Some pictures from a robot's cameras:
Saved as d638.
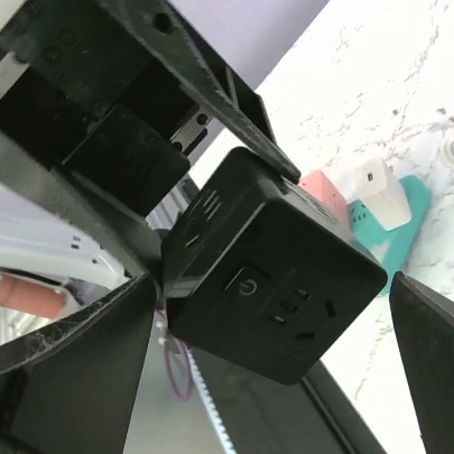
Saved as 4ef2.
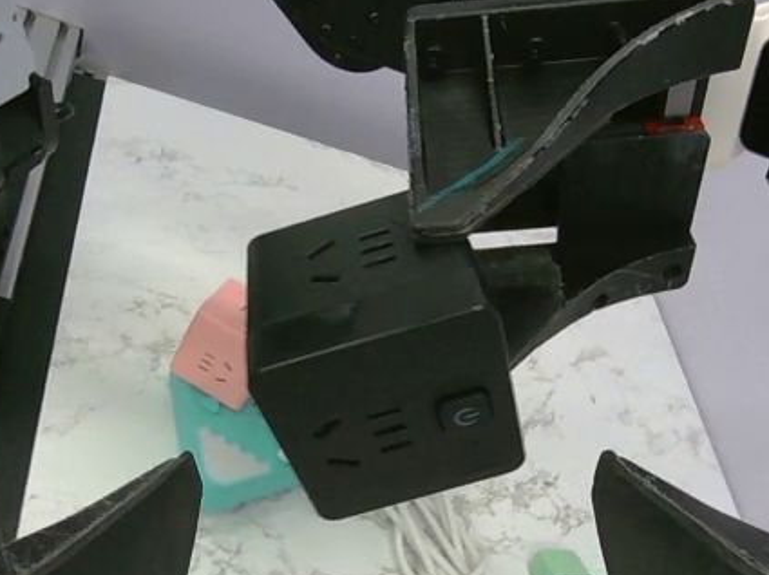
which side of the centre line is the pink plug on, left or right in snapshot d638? right
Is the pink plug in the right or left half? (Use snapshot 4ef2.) left
